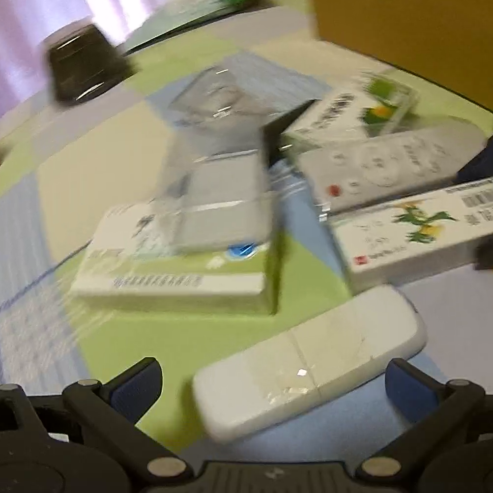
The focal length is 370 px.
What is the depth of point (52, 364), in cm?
19.5
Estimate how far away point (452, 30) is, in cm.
23.9
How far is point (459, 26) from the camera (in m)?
0.231
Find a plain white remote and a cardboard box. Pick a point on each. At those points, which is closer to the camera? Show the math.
Plain white remote: at (312, 352), depth: about 16.2 cm
Cardboard box: at (430, 18), depth: about 24.9 cm
Comparison: 16.2 < 24.9
Closer: plain white remote
